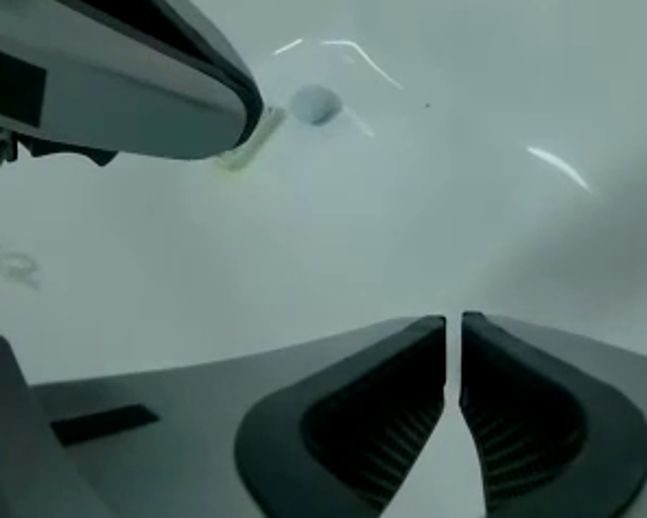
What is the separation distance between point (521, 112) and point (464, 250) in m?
0.15

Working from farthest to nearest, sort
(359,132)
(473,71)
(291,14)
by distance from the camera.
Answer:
(291,14), (359,132), (473,71)

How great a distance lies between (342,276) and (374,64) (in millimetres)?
273

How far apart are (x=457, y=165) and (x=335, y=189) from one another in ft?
0.46

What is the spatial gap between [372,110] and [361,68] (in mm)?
76

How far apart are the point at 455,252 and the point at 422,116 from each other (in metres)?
0.16

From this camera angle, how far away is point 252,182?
1.417ft

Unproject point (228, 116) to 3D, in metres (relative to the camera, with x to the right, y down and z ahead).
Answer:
(-0.031, -0.041, 0.099)

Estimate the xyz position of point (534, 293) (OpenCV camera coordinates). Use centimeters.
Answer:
(16.7, 3.8, 24.2)

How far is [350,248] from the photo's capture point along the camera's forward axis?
0.34 metres

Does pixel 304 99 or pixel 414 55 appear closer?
pixel 414 55

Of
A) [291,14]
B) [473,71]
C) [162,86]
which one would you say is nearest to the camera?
[162,86]

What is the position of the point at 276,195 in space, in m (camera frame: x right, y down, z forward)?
(-0.057, -0.073, 0.407)

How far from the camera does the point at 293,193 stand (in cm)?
39.6

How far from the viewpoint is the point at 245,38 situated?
538 millimetres

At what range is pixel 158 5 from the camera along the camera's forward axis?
3.86 inches

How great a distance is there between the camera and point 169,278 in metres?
0.46

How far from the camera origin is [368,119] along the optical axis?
378 mm

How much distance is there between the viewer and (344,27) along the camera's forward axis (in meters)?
0.41

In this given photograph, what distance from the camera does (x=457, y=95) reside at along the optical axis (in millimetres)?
309

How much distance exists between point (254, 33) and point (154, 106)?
0.57 meters

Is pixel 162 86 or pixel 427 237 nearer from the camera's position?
pixel 162 86
